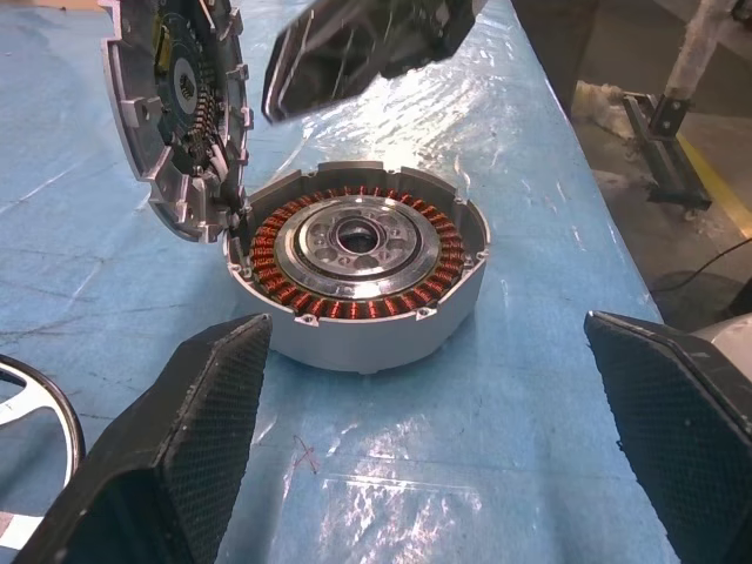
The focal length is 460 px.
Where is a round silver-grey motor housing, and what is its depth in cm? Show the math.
Location: (361, 249)
Endpoints: (225, 241), (478, 290)
Size in the image = √((478 - 225)² + (290 - 241)²) = 258 px
Real size ≈ 8.7 cm
Depth = focal length × real size / size in the image = 460 × 8.7 / 258 = 15.5 cm
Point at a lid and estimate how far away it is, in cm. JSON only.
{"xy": [176, 73], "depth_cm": 12.8}
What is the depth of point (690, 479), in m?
0.070
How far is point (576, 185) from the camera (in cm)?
25.9
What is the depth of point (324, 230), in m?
0.168
